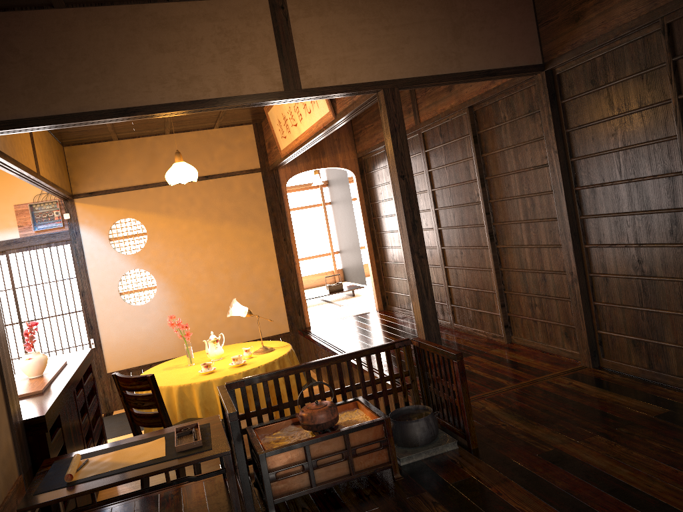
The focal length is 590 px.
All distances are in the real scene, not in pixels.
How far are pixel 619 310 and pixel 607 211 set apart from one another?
63 centimetres

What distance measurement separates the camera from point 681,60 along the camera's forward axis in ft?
9.67

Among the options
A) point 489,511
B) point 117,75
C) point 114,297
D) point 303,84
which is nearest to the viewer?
point 489,511

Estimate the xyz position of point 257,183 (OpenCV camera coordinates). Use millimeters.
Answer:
(-1032, -684, 7231)

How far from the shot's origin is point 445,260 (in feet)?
19.1

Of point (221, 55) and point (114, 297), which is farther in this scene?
point (114, 297)

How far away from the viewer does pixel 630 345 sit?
3.69 meters

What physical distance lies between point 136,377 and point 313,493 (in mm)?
1516

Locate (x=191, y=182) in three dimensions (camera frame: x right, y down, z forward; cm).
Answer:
(-178, -67, 700)

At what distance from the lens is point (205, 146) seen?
7059 mm

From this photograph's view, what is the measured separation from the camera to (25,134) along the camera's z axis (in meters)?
4.59

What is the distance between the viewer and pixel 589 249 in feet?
12.8

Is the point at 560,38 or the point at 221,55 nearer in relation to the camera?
the point at 221,55

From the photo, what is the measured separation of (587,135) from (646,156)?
0.48m

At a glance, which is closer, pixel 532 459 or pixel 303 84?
pixel 532 459

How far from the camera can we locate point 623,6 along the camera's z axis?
3203 mm

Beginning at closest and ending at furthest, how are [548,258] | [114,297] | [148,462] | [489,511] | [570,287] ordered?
[489,511] → [148,462] → [570,287] → [548,258] → [114,297]

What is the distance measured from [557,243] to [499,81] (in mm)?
1273

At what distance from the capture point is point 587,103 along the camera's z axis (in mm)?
3673

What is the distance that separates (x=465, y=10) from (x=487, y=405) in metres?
2.46

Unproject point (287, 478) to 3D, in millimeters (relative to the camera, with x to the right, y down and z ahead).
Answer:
(-247, 1088, 2685)

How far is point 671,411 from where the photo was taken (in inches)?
120

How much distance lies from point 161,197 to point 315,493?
4.83m
